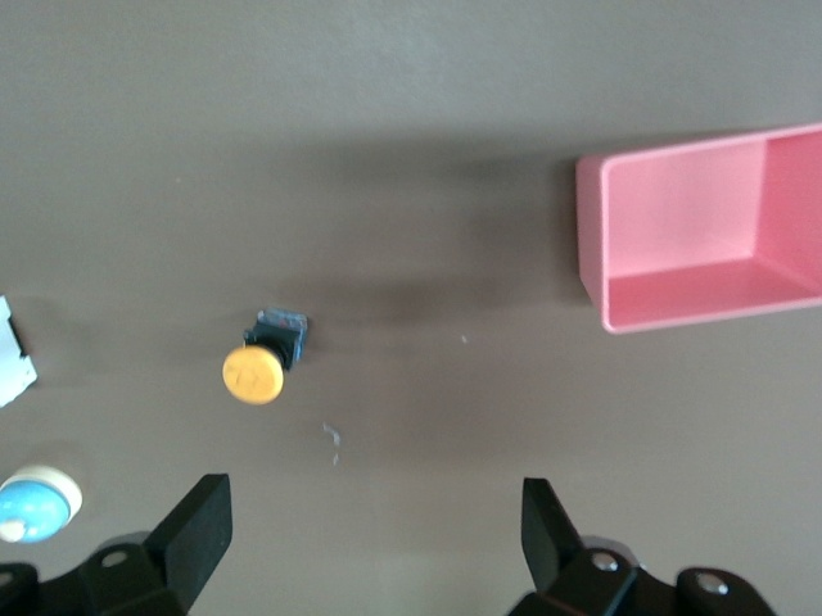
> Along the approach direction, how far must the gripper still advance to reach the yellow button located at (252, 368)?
6.0 in
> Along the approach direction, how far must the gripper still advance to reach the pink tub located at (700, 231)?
8.1 in
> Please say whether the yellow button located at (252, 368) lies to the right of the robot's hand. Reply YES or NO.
NO
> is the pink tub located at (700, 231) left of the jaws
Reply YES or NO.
NO
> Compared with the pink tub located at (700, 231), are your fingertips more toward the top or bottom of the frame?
bottom
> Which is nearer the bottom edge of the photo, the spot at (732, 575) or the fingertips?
the spot at (732, 575)
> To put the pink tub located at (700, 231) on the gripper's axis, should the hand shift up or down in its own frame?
up
